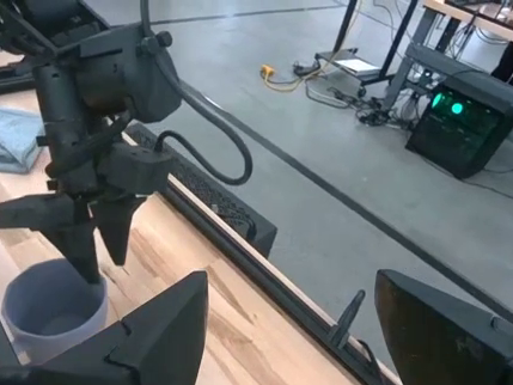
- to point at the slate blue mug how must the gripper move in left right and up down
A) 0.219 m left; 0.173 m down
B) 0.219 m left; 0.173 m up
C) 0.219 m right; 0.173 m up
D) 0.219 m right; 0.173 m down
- A) 0.219 m left; 0.173 m down
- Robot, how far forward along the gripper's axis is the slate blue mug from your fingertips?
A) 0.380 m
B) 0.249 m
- B) 0.249 m
